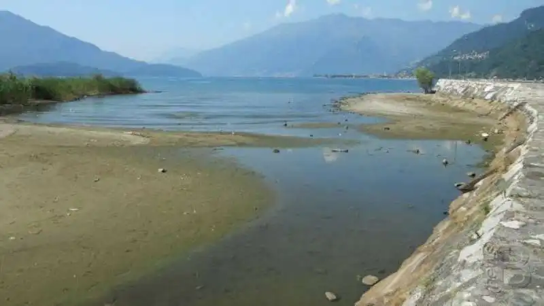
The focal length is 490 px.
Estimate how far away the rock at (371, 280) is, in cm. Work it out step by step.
Endpoints: (361, 280), (378, 280)
Real span ≈ 30.5 cm
Apparent span = 378 - 361 = 17 px
Distance from the camera = focal length × real span / apparent span = 490 × 30.5 / 17 = 879.1 cm
